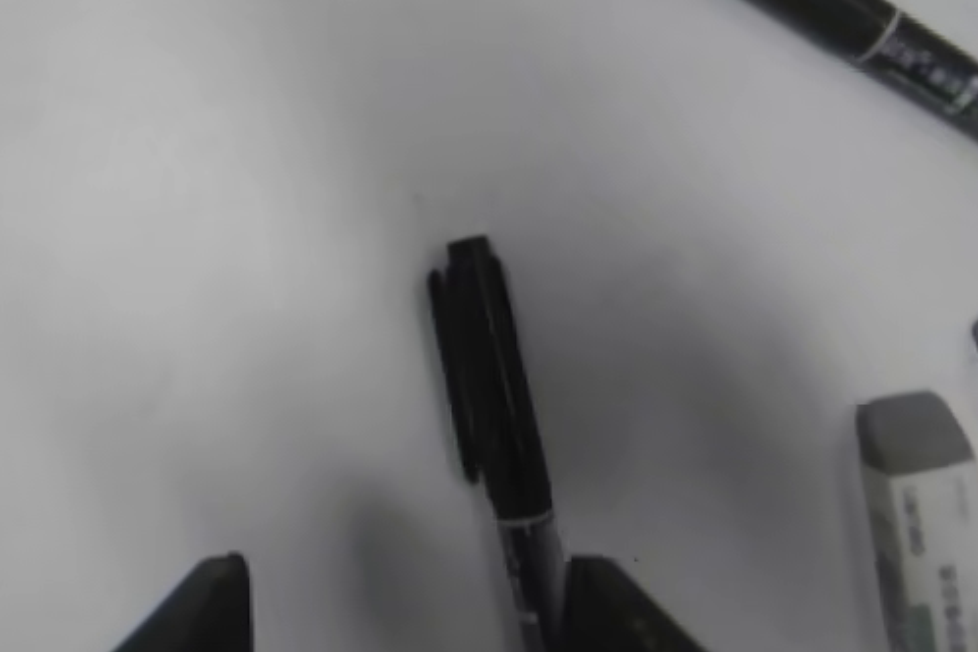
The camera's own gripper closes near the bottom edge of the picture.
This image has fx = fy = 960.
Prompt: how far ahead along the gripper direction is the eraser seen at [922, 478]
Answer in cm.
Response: To be level with the eraser seen at [922, 478], the gripper must still advance 5.6 centimetres.

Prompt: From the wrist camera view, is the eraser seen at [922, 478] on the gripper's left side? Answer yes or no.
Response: no

